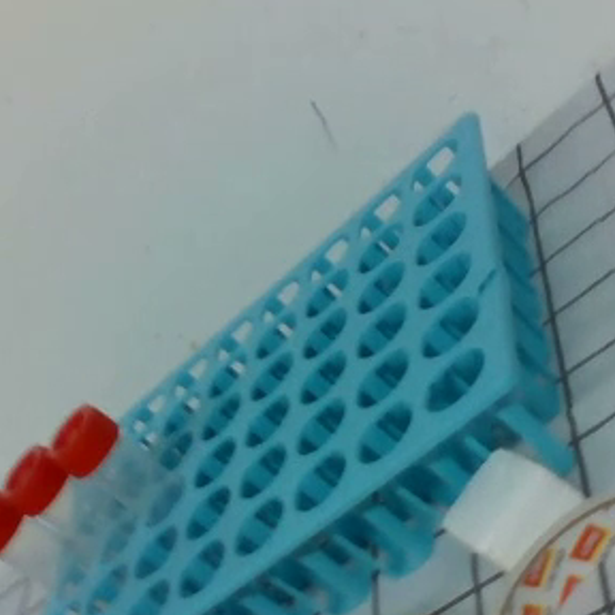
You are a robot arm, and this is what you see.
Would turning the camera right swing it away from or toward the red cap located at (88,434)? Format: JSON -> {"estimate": "away from"}
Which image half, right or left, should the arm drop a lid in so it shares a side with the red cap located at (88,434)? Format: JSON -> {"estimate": "left"}
